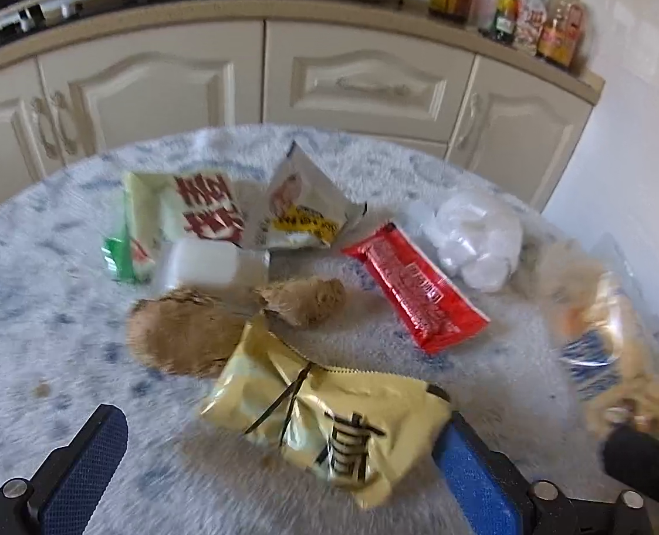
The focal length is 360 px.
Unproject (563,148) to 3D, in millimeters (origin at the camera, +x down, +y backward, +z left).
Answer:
(-321, -780, -618)

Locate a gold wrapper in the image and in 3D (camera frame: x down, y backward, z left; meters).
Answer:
(329, 425), at (0.045, -0.099, -0.001)

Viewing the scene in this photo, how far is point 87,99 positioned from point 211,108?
226 millimetres

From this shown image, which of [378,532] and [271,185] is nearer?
[378,532]

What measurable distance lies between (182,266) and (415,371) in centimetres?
10.1

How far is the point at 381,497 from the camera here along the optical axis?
9.4cm

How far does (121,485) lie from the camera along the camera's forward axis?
0.301 feet

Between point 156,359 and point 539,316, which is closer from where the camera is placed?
point 156,359

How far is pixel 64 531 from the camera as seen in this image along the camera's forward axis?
0.05 meters

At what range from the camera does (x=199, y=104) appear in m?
0.57

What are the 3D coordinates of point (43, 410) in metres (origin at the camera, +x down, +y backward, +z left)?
(0.053, -0.102, 0.109)

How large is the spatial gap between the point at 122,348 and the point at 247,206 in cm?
8.6

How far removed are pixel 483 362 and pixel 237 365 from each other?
10.7 centimetres

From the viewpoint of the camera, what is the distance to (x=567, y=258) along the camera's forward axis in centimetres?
22.1

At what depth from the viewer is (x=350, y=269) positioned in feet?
0.58

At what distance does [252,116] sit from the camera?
0.61 m

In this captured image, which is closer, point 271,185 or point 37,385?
point 37,385

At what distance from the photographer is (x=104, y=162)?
22.0 centimetres
